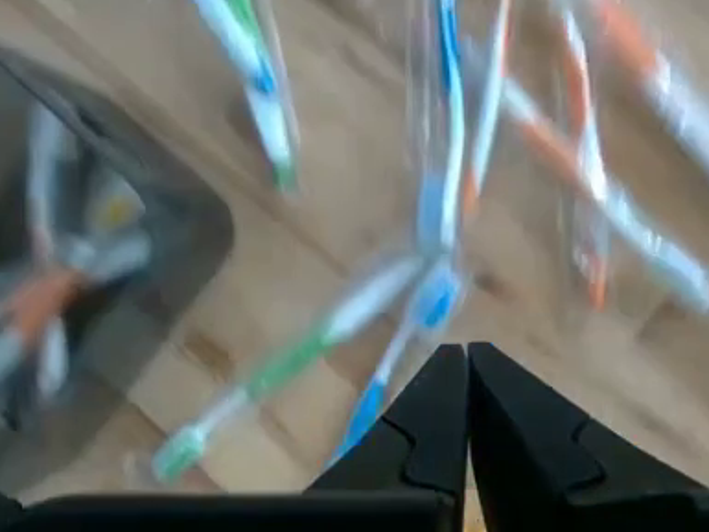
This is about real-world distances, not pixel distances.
How far are the point at (468, 264) and the point at (641, 370) from each other? Reply in plain English.
Answer: The distance is about 3.6 inches.
How far are the point at (183, 439) and the point at (603, 247) from each other? Reply in plain English.
Answer: The distance is about 9.1 inches.
How far are the point at (352, 185) and the point at (266, 146) from each other? Reply in plain English.
Answer: The distance is about 1.8 inches.
What's the range from the camera to the point at (266, 146)? Reply in plain English.
Answer: Roughly 11.4 inches from the viewpoint.
Depth of the point at (352, 185) from the viewer? Reply in plain English.
Answer: The point at (352, 185) sits about 11.2 inches away.
In this picture, how far from the camera is the point at (603, 247)? Reply in plain English.
Answer: I'd estimate 9.7 inches.
The point at (641, 370) closer than 21 inches to the lens? (yes/no)
Answer: Yes.
